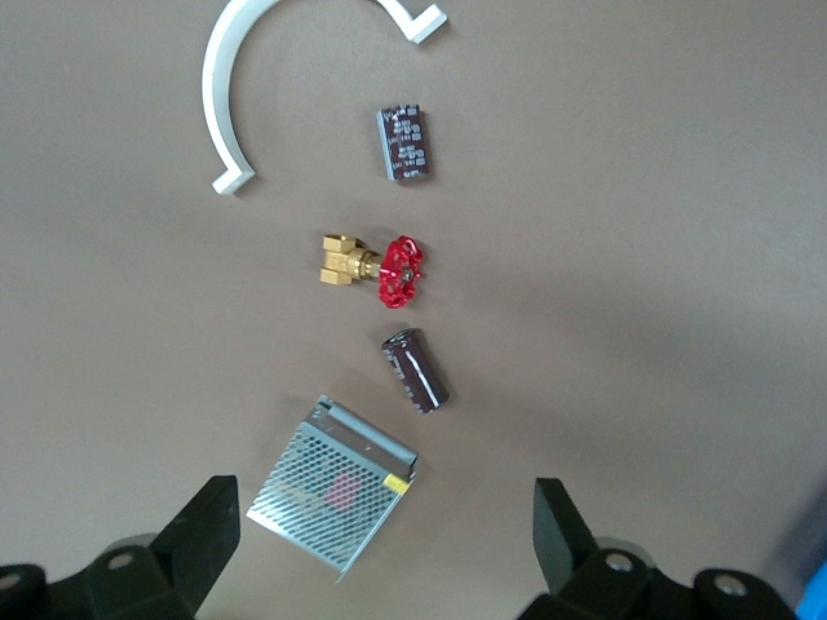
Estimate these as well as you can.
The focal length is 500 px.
the dark cylindrical capacitor, width
1. 0.055 meters
2. 0.243 meters
3. 0.115 meters
4. 0.026 meters
4.

How long is the red valve, measured along its longest visible side?
1. 0.087 meters
2. 0.051 meters
3. 0.149 meters
2.

I'm curious how long the dark cylindrical capacitor is.
1. 0.066 meters
2. 0.036 meters
1.

